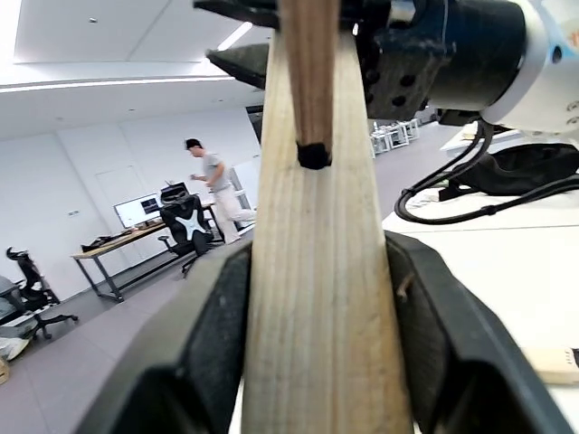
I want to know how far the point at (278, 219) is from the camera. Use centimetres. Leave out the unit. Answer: 8.4
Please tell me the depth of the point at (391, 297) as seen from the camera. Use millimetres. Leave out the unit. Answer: 73
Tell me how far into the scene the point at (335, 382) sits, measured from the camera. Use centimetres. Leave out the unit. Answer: 6.8
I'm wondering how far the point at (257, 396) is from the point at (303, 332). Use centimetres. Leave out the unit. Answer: 1.9
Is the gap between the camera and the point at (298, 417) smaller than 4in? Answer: Yes.
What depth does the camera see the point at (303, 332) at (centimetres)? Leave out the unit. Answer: 7.2
